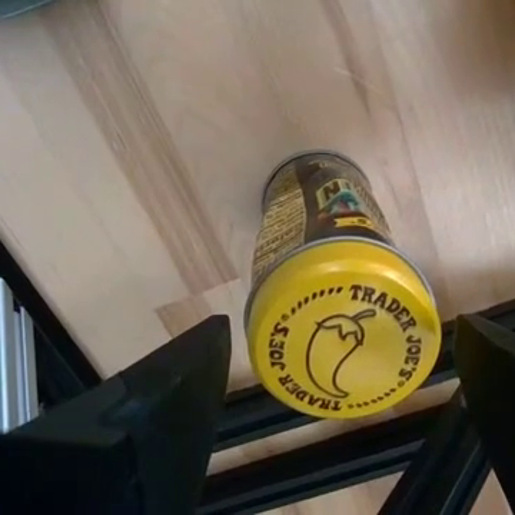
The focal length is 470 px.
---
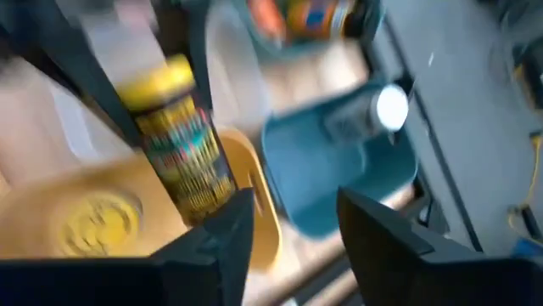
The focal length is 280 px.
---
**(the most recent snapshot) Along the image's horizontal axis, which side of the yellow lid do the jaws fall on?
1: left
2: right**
2

